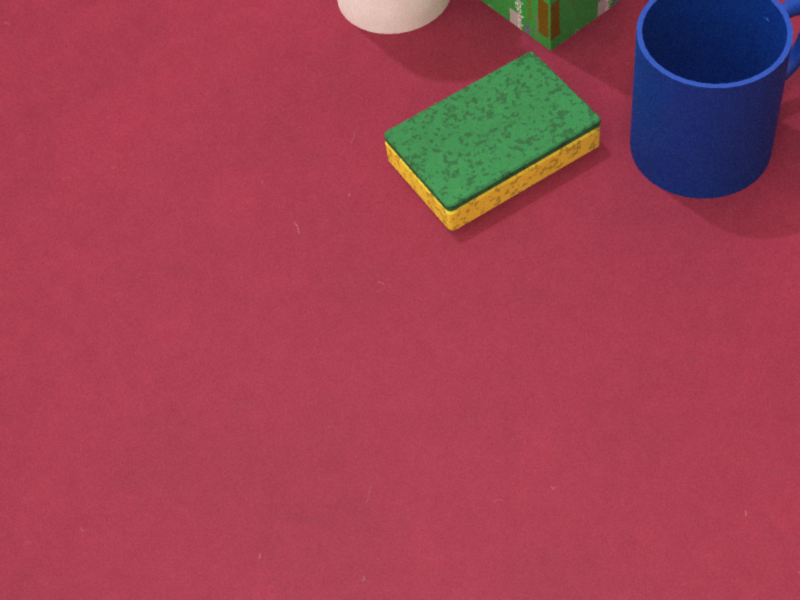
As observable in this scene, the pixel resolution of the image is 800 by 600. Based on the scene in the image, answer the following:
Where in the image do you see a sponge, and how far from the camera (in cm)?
(492, 140), 81.0 cm

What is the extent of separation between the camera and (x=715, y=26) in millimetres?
797

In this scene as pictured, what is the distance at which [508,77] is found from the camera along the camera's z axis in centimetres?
83.6

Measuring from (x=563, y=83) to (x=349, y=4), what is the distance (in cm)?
15.7

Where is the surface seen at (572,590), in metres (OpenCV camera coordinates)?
(0.084, 0.141, 0.678)

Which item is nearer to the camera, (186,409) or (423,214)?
(186,409)

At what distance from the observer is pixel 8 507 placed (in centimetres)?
73.4

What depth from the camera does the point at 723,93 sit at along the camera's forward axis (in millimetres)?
729

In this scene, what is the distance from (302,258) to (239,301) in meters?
0.045

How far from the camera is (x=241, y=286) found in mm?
800

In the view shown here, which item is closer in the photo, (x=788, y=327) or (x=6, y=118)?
(x=788, y=327)

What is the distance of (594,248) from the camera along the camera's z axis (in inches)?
31.12

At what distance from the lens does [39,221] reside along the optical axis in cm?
84.2

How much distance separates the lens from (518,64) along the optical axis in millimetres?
841

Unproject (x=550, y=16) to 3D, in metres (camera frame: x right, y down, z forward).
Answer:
(0.092, -0.173, 0.853)

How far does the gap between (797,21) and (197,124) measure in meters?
0.379

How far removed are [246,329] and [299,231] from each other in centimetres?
7.2
